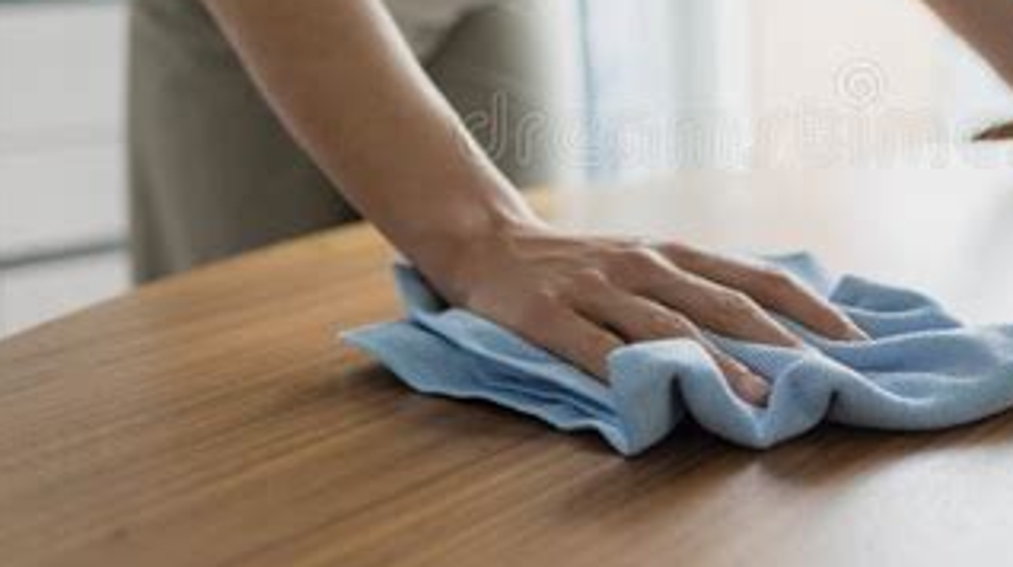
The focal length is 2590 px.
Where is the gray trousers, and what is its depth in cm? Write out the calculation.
Location: (243, 141)
Endpoints: (129, 129), (581, 78)
Size in pixels = sqrt((581 - 129)^2 + (129 - 78)^2) = 455 px
Real size ≈ 31.9 cm
Distance = focal length * real size / size in pixels = 2590 * 31.9 / 455 = 181.6 cm
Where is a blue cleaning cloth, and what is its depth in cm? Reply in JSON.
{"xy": [689, 377], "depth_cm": 111.2}
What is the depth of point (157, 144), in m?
1.815
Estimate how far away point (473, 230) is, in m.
1.288
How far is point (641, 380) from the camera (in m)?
1.112
